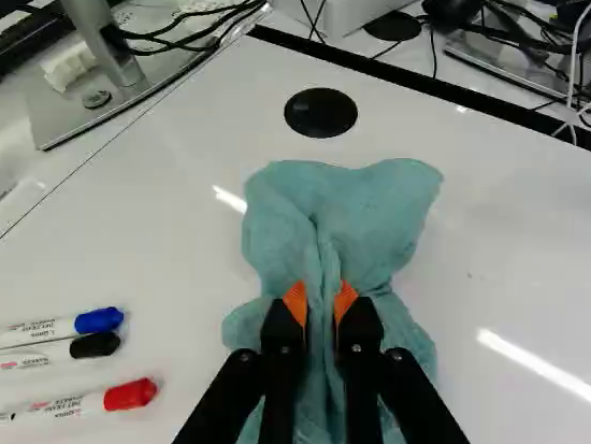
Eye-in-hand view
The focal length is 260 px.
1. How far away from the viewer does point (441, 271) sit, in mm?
212 millimeters.
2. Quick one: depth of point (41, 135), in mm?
404 millimeters.
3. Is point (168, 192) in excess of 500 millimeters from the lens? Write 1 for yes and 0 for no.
0
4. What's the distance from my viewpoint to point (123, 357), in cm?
19.7 centimeters.
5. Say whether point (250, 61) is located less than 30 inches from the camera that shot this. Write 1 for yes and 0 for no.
1
